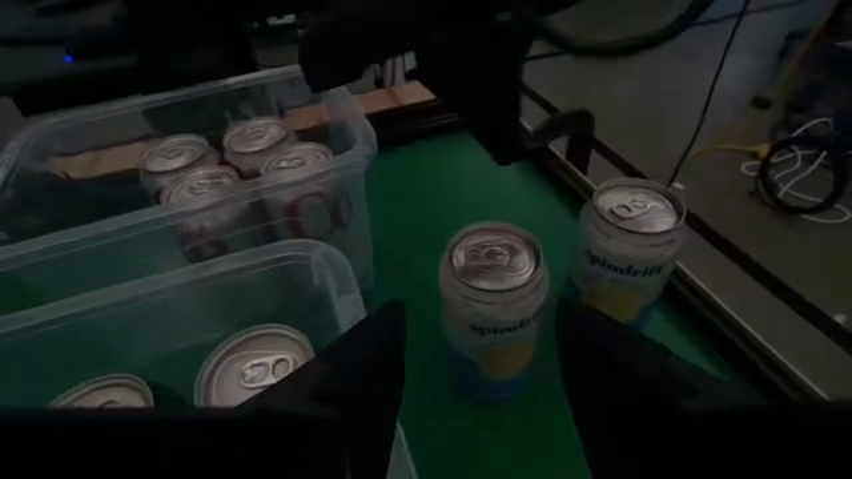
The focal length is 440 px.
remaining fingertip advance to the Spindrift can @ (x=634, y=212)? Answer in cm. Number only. 16.6
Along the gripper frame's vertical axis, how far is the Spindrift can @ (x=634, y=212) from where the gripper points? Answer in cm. 2.3 down
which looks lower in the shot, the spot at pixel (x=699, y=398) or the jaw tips The spot at pixel (x=699, y=398).
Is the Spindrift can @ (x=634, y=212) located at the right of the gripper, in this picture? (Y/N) Y.
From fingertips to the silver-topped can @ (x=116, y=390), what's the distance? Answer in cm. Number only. 18.8
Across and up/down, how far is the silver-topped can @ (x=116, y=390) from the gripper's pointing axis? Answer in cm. 15.6 left; 8.0 down
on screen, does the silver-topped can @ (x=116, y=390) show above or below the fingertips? Below.
